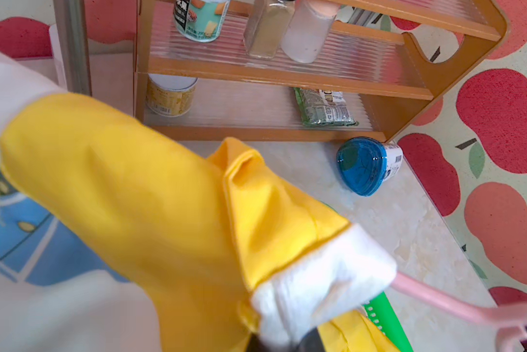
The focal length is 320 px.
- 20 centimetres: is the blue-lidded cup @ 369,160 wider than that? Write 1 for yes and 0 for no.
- 0
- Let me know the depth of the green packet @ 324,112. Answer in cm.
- 61.8 centimetres
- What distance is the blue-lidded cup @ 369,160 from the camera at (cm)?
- 56.3 centimetres
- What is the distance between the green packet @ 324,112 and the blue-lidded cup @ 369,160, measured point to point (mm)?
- 122 millimetres
